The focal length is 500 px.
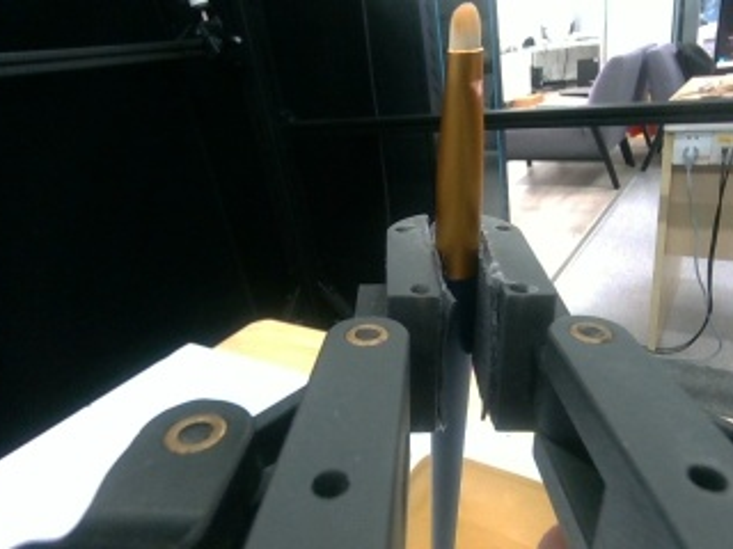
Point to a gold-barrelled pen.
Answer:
[456,147]

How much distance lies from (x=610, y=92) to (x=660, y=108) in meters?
2.121

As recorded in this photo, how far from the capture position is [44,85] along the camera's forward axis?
41.59 inches

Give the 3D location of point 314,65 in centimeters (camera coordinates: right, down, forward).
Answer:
(-13.4, -55.9, 134.0)

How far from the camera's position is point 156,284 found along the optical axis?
1295 mm

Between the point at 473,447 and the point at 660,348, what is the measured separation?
1425 millimetres

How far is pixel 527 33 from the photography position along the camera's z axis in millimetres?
3975

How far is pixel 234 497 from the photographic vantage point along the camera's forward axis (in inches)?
2.20

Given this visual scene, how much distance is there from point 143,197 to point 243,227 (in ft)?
0.974

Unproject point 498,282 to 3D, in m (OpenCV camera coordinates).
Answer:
(0.023, 0.001, 0.085)

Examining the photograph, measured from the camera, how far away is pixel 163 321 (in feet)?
4.312

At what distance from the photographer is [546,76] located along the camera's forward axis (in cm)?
404.9

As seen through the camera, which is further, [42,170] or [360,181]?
[360,181]

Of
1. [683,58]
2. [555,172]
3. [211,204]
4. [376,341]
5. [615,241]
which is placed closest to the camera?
[376,341]

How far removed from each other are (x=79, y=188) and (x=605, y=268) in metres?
1.896

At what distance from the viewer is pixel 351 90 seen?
52.23 inches

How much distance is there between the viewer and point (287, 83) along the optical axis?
4.591 ft
